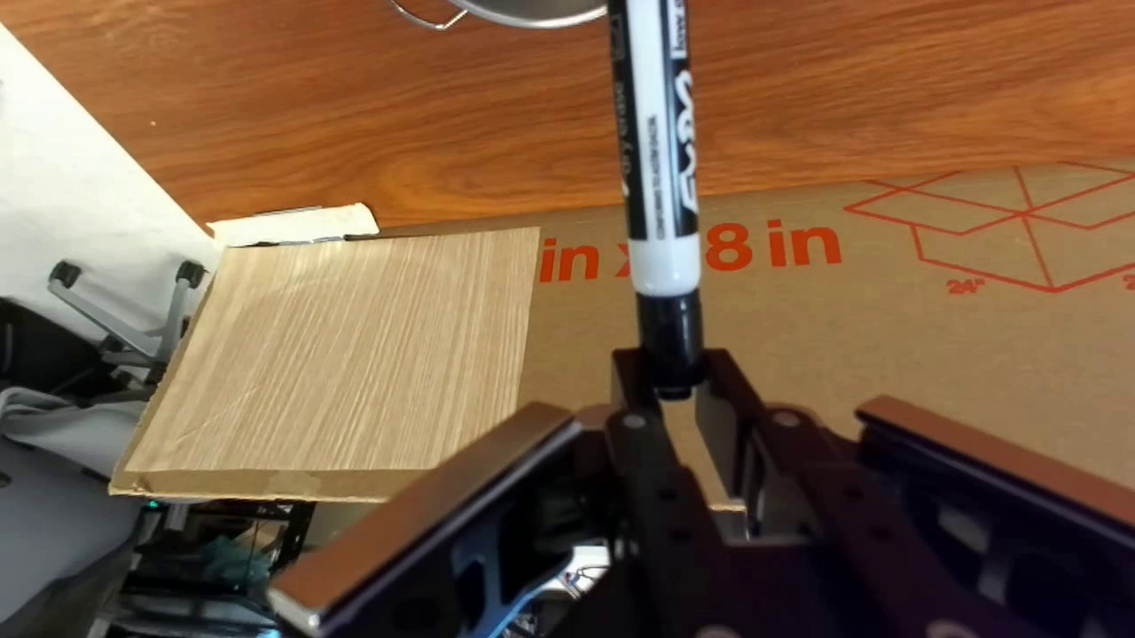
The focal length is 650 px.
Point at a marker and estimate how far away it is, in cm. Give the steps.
Pixel: (660, 150)
Edge pixels: (625, 201), (697, 195)
Apparent size = sqrt((697 - 625)**2 + (201 - 195)**2) = 72 px
Real size ~ 1.6 cm
Distance from the camera = focal length * real size / apparent size = 650 * 1.6 / 72 = 14.4 cm
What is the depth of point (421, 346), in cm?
35.4
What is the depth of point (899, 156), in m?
0.316
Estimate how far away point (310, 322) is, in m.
0.383
